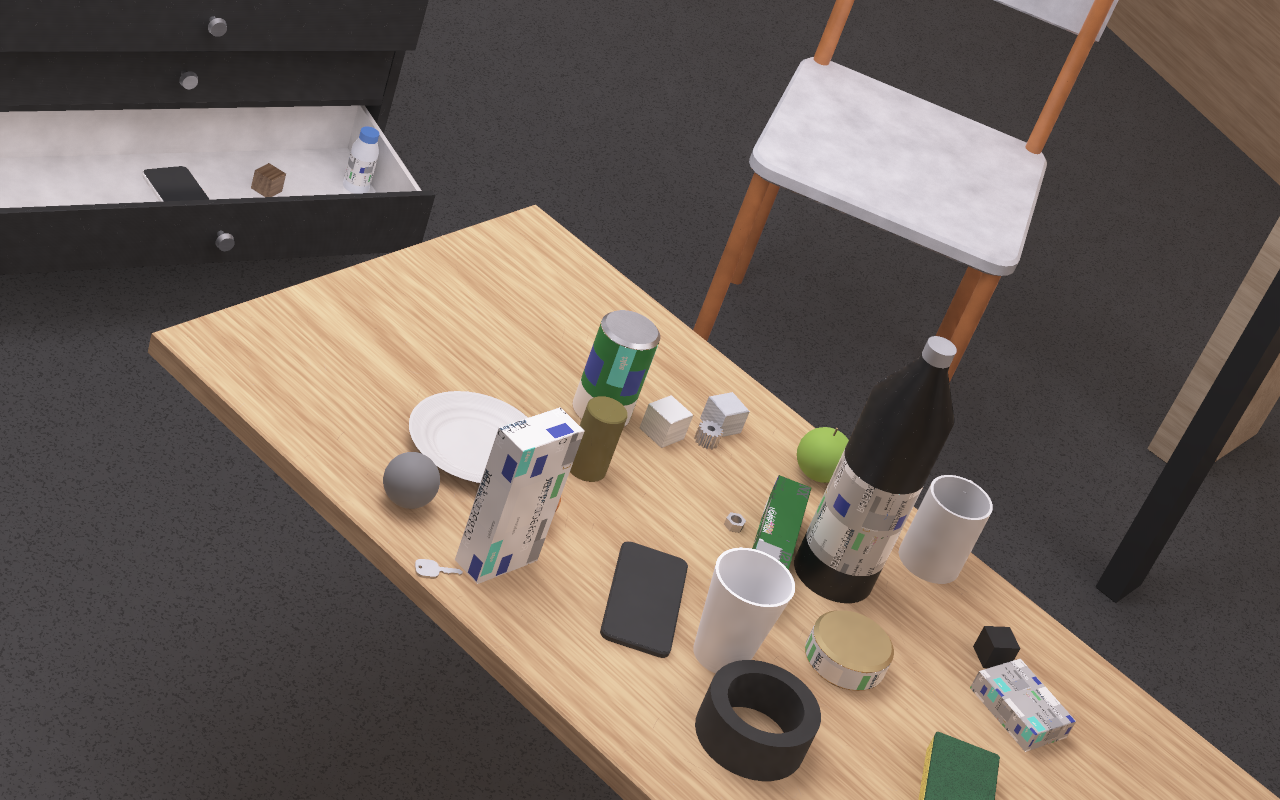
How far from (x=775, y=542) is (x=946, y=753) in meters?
0.287

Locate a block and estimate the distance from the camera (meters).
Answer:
(996,646), 2.231 meters

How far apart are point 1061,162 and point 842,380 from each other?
1.141 metres

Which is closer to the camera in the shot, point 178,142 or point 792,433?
point 792,433

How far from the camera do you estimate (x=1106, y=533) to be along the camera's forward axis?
142.40 inches

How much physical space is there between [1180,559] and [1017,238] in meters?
0.666

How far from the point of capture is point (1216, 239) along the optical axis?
14.949 ft

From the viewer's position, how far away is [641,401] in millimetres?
2430

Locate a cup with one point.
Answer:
[741,606]

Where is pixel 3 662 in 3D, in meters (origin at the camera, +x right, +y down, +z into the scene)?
(-0.793, 0.327, 2.706)

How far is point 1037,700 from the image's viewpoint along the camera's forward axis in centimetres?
219.1

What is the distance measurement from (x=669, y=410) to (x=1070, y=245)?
2.170 metres

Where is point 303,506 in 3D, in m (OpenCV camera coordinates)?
(-0.478, 0.151, 3.089)

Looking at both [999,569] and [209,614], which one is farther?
[999,569]

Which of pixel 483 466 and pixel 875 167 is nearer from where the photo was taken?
pixel 483 466

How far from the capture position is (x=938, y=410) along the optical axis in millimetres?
2126

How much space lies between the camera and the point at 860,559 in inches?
87.54

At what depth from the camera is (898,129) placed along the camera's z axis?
3.508m

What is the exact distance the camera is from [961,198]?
3391 mm
